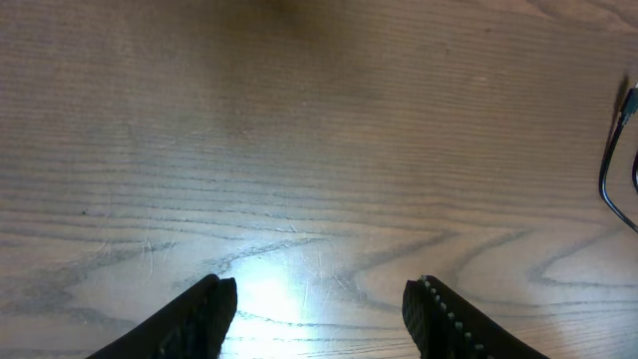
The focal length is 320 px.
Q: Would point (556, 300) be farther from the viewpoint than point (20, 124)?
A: Yep
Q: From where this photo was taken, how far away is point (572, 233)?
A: 12.2 inches
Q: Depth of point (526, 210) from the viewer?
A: 11.4 inches
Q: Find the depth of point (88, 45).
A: 7.4 inches
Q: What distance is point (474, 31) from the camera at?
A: 9.7 inches
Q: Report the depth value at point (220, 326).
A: 3.6 inches
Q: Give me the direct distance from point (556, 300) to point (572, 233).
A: 2.8 inches
